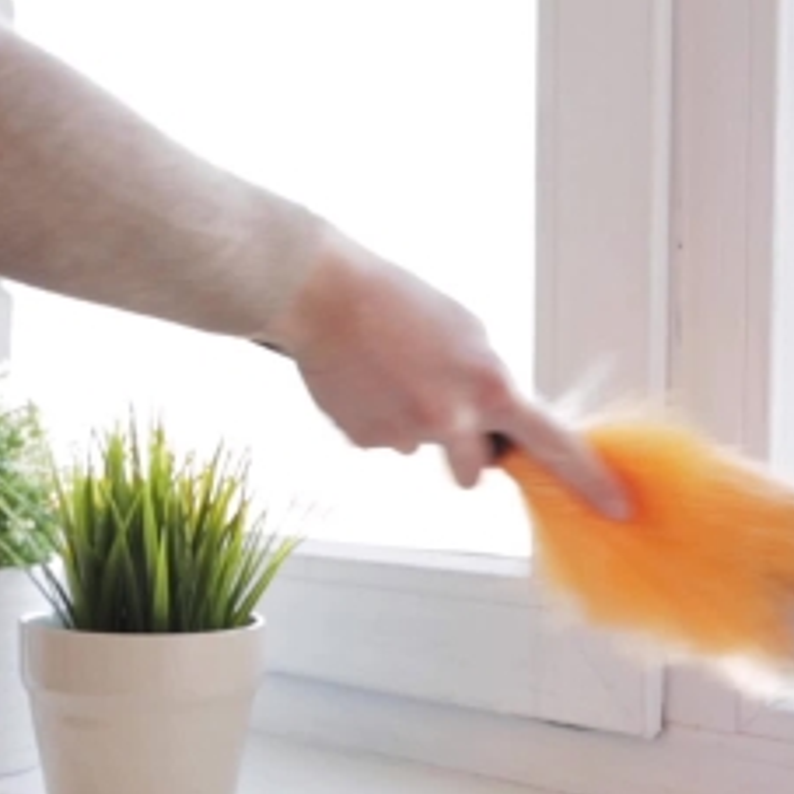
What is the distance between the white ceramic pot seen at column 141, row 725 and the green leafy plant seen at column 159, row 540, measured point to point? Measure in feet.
About 0.3 feet.
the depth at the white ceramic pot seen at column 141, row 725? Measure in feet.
About 4.2 feet.
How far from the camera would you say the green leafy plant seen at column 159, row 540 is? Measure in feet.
About 4.2 feet.
